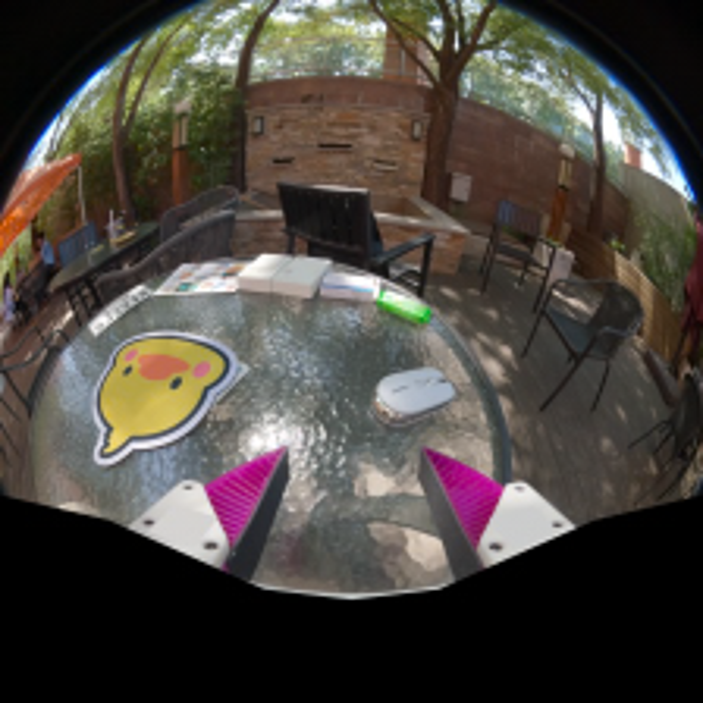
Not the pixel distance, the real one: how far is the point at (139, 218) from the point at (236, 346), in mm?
4491 mm

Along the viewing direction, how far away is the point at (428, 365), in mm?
360 mm.

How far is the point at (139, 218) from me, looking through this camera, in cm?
The depth is 284.8 cm.

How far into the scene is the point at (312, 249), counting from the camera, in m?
1.109 m or so.

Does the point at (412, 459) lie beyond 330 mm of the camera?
nope

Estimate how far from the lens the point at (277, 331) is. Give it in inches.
15.5 in from the camera.

